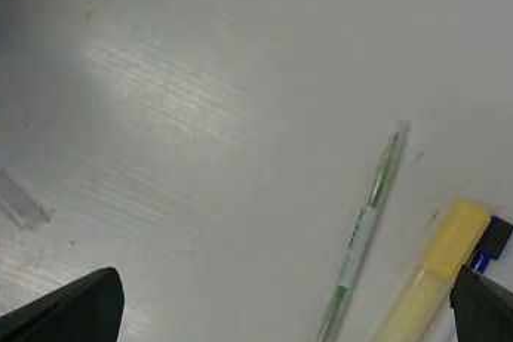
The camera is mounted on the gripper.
As seen in the frame, on which horizontal side of the thin green pen at <356, 245> are the fingertips?
Answer:
Left.
Keeping the camera still, which direction would the yellow capped marker at <421, 296> have to move to be centred left-to-right in the image? Answer left or right.
Answer:
Left.
